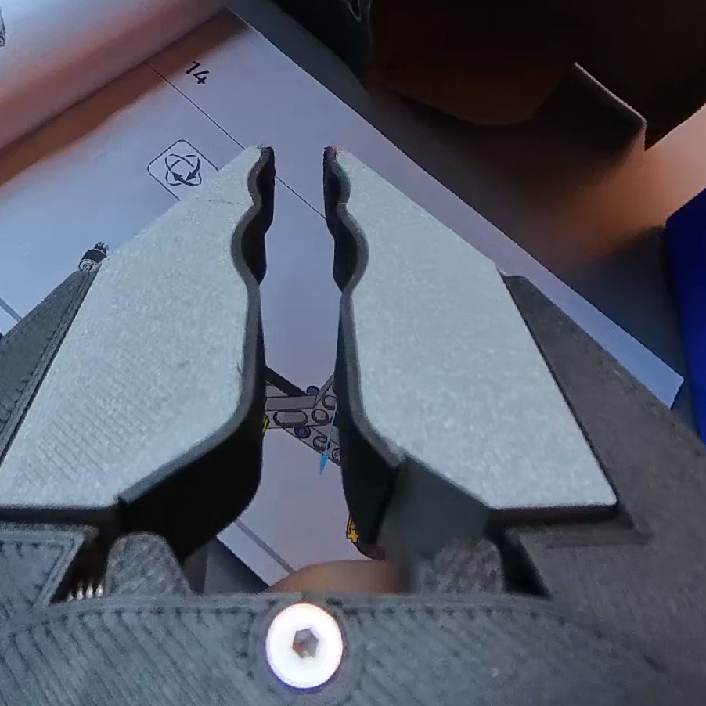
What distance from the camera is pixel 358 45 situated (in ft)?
0.644

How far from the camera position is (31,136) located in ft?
0.532

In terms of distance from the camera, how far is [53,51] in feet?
0.488

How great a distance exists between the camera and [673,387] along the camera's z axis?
0.705 ft

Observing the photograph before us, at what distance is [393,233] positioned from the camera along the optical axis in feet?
0.340

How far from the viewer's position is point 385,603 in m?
0.059

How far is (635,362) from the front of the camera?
21.3cm

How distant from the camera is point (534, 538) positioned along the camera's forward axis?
0.069m
